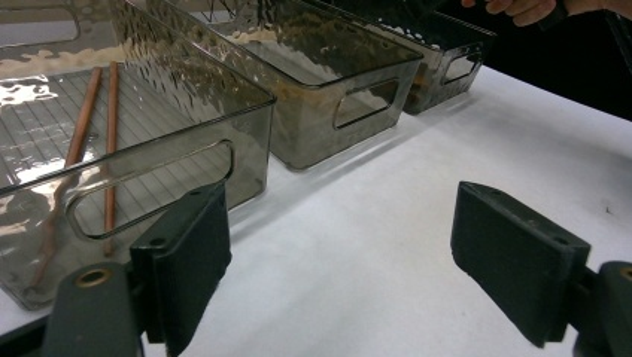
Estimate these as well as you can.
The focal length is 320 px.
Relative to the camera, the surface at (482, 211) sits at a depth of 8.4 centimetres.
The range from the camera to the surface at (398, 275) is 20.5 centimetres.
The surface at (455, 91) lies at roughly 41.9 centimetres from the camera.
